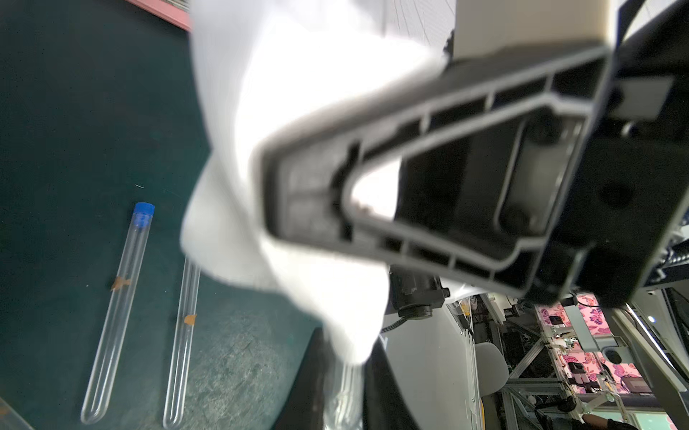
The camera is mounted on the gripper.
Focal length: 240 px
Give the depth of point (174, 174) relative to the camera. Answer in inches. 11
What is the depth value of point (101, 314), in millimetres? 191
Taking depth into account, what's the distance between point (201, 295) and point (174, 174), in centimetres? 13
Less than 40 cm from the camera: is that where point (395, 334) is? No
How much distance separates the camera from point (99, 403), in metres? 0.17
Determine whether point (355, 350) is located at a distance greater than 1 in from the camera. Yes
